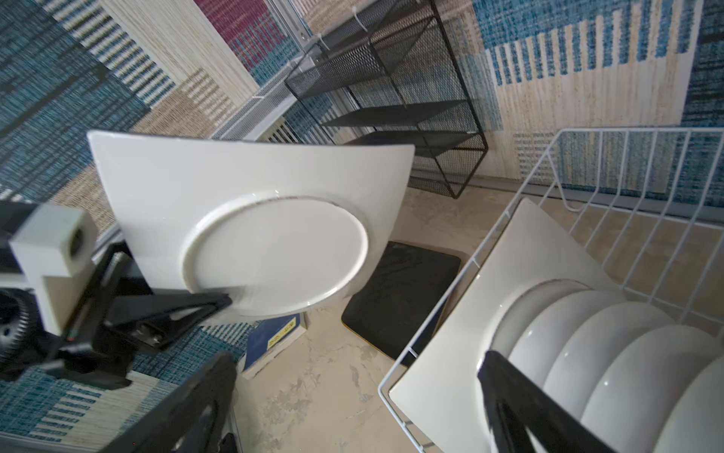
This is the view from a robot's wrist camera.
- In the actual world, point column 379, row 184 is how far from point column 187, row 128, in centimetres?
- About 56.4 cm, straight-line.
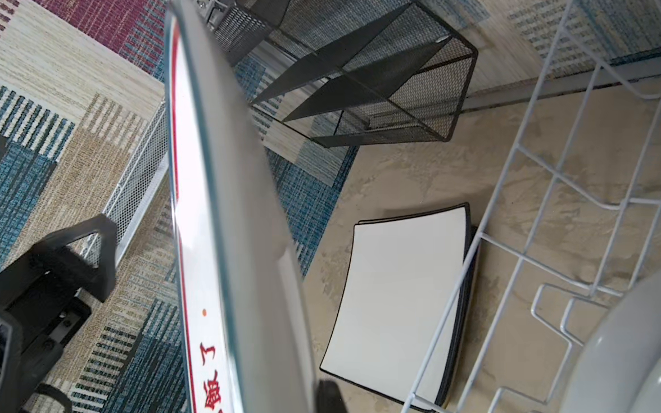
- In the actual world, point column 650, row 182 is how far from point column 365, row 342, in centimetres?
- About 34.1 cm, straight-line.
